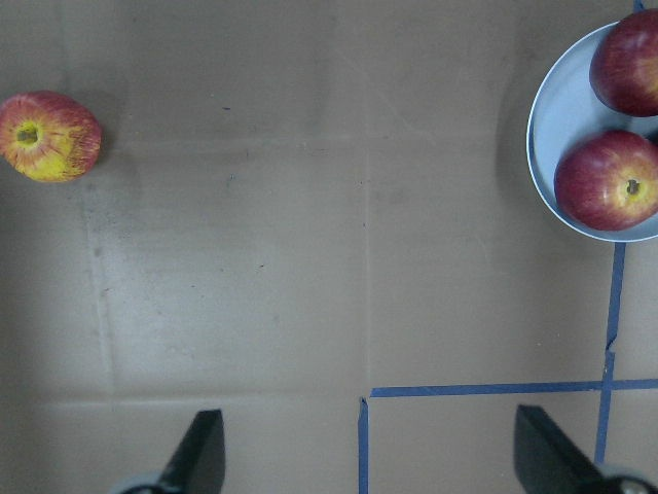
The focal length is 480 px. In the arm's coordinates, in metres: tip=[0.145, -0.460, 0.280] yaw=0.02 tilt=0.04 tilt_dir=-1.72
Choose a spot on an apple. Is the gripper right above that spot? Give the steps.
Apple: pixel (48, 133)
Where the gripper would land: (347, 271)
Offset right in the image ≈ -0.223 m
Offset up in the image ≈ 0.118 m
Image right, in the arm's axes = (cos(yaw), sin(yaw)) = (cos(0.02), sin(0.02)) = (1.000, 0.020)
Image up, in the arm's axes = (-sin(yaw), cos(yaw)) = (-0.020, 1.000)
Move = offset right × image right + offset up × image up = -0.223 × (1.000, 0.020) + 0.118 × (-0.020, 1.000) = (-0.225, 0.114) m
Target = tip + move = (0.145, -0.460) + (-0.225, 0.114) = (-0.080, -0.346) m
Distance to move = √((-0.225)² + 0.114²) = 0.252 m
Lined up (within 0.02 m)? 0.252 ≥ 0.02, so no
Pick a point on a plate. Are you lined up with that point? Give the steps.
Plate: pixel (568, 112)
Where the gripper would land: (347, 271)
Offset right in the image ≈ 0.189 m
Offset up in the image ≈ 0.137 m
Image right, in the arm's axes = (cos(yaw), sin(yaw)) = (cos(0.02), sin(0.02)) = (1.000, 0.020)
Image up, in the arm's axes = (-sin(yaw), cos(yaw)) = (-0.020, 1.000)
Move = offset right × image right + offset up × image up = 0.189 × (1.000, 0.020) + 0.137 × (-0.020, 1.000) = (0.186, 0.141) m
Target = tip + move = (0.145, -0.460) + (0.186, 0.141) = (0.331, -0.319) m
Distance to move = √(0.186² + 0.141²) = 0.233 m
Lined up (within 0.02 m)? 0.233 ≥ 0.02, so no
